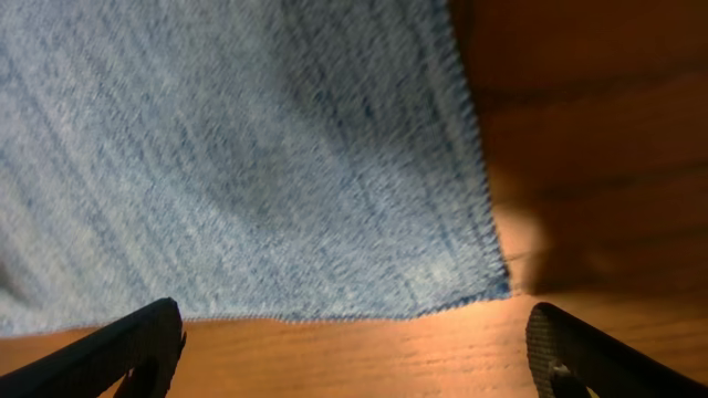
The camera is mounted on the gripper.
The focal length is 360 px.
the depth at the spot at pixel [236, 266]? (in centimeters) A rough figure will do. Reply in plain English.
From the lens, the spot at pixel [236, 266] is about 13 centimeters away.
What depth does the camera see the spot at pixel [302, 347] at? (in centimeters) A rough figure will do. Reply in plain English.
The camera sees the spot at pixel [302, 347] at a depth of 14 centimeters.
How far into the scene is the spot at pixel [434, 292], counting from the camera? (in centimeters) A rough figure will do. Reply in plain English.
The distance between the lens and the spot at pixel [434, 292] is 11 centimeters.
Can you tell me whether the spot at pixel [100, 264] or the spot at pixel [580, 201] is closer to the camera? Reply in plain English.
Between the spot at pixel [580, 201] and the spot at pixel [100, 264], the nearer to the camera turns out to be the spot at pixel [580, 201].
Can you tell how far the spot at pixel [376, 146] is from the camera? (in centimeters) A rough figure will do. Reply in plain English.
From the lens, the spot at pixel [376, 146] is about 10 centimeters away.
